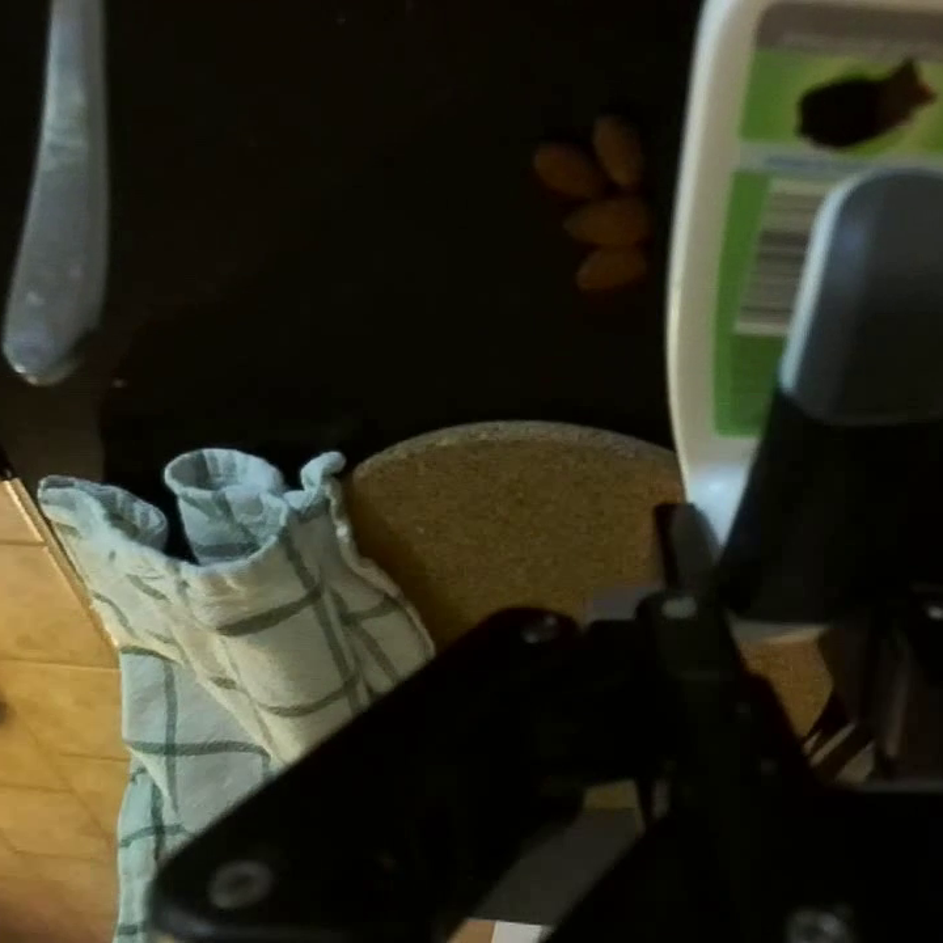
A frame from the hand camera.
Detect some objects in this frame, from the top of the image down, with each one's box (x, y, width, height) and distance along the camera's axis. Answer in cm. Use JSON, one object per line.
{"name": "silver knife", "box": [3, 0, 106, 385], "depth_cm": 13.5}
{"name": "brown almond", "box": [593, 117, 51, 73], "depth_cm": 21.5}
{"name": "brown almond", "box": [533, 144, 73, 56], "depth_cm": 22.0}
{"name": "brown almond", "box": [564, 196, 87, 52], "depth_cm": 22.6}
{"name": "brown almond", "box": [576, 248, 71, 44], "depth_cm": 23.5}
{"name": "round cork trivet", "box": [347, 422, 482, 308], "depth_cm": 28.6}
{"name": "checkered cloth towel", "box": [39, 449, 393, 490], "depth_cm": 27.9}

